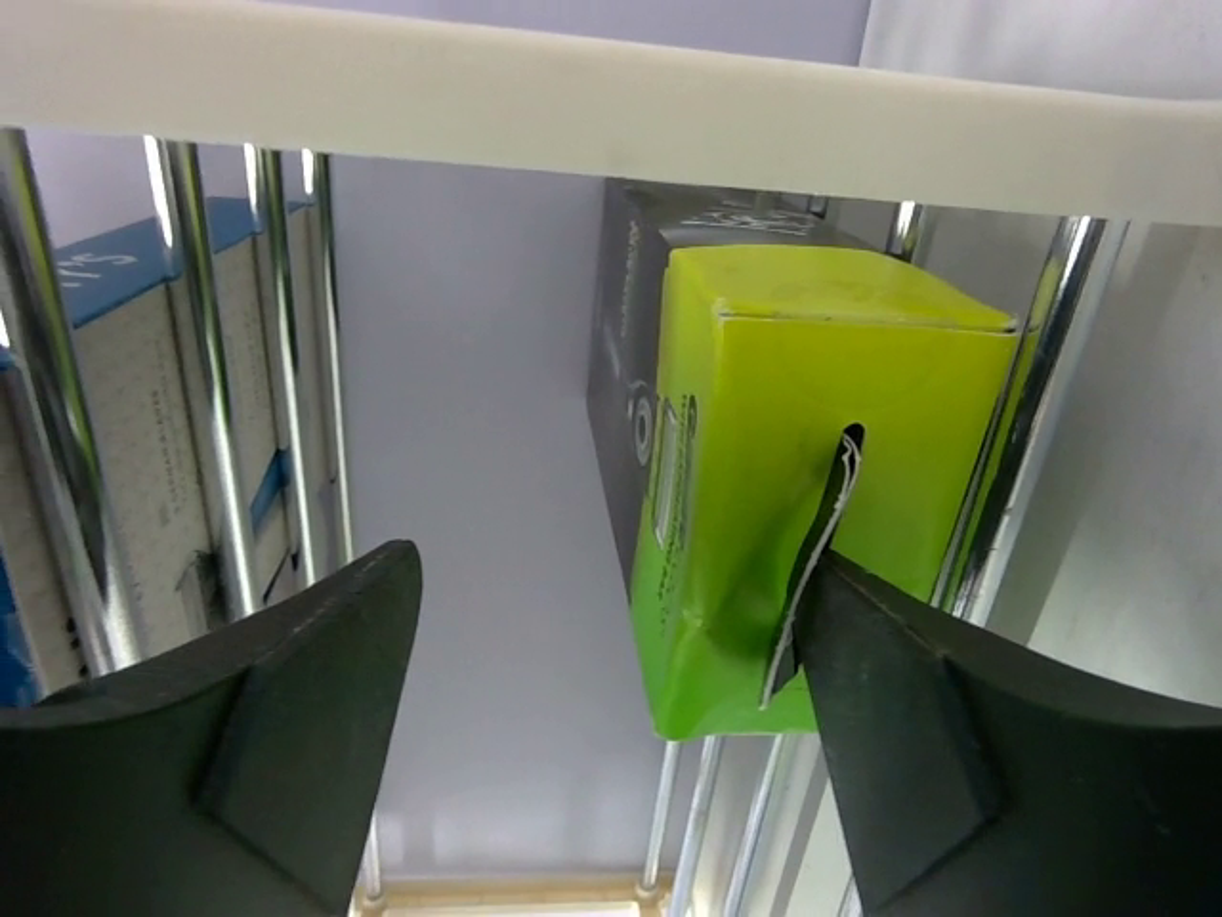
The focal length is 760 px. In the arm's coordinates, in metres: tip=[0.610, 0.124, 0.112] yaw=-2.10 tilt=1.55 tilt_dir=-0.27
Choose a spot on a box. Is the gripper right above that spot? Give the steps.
Box: pixel (791, 344)
Where the gripper would land: (666, 552)
Offset right in the picture ≈ 0.050 m
Offset up in the picture ≈ 0.016 m
Picture right, in the arm's axes = (cos(yaw), sin(yaw)) = (cos(-2.10), sin(-2.10)) = (-0.505, -0.863)
Picture up, in the arm's axes = (-sin(yaw), cos(yaw)) = (0.863, -0.505)
Move = offset right · picture right + offset up · picture up = 0.050 · (-0.505, -0.863) + 0.016 · (0.863, -0.505) = (-0.011, -0.051) m
Target = tip + move = (0.610, 0.124) + (-0.011, -0.051) = (0.599, 0.073) m
Length of the move = √((-0.011)² + (-0.051)²) = 0.052 m
Lined up (within 0.02 m)? 0.052 ≥ 0.02, so no
